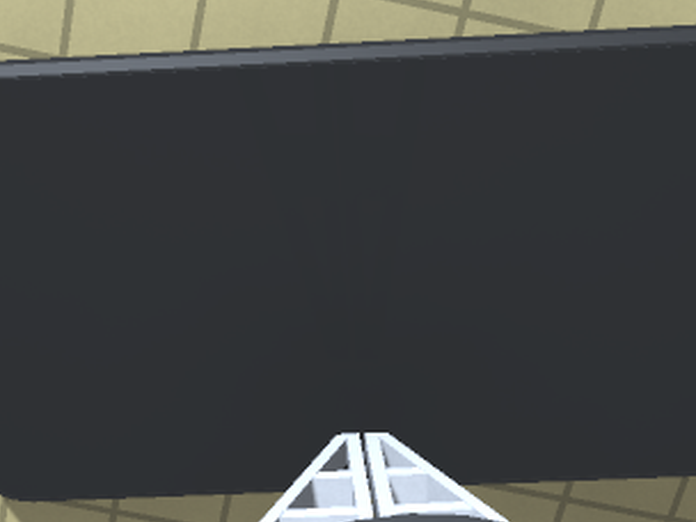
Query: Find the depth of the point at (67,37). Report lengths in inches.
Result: 6.8
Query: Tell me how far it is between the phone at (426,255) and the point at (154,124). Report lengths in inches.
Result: 1.9
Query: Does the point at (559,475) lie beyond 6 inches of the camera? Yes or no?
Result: Yes
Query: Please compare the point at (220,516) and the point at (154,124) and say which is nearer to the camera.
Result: point at (154,124)
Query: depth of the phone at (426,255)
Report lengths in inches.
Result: 7.0
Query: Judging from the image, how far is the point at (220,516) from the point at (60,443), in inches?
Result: 1.3
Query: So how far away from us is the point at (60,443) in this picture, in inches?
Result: 7.3
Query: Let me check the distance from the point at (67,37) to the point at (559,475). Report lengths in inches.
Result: 4.3
